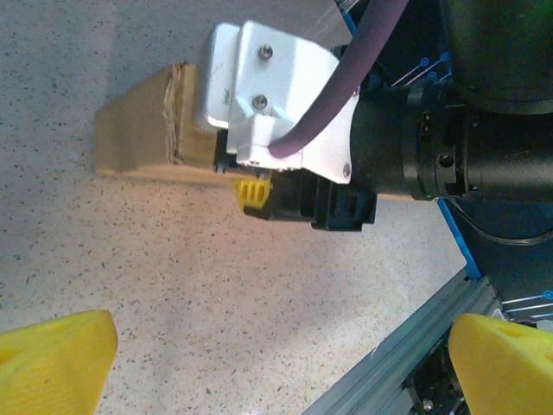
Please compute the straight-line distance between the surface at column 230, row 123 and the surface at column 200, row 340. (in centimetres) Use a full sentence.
Taking depth into account, the surface at column 230, row 123 and the surface at column 200, row 340 are 22.0 cm apart.
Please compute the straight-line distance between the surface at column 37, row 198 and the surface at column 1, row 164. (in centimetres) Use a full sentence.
Taking depth into account, the surface at column 37, row 198 and the surface at column 1, row 164 are 3.4 cm apart.
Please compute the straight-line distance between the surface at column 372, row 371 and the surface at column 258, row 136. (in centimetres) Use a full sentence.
Taking depth into account, the surface at column 372, row 371 and the surface at column 258, row 136 are 37.5 cm apart.
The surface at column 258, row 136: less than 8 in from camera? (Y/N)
Y
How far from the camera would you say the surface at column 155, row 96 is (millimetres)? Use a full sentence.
From the viewpoint of this photo, the surface at column 155, row 96 is 178 mm away.
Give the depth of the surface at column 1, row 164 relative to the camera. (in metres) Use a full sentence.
From where the picture was taken, the surface at column 1, row 164 is about 0.244 m away.
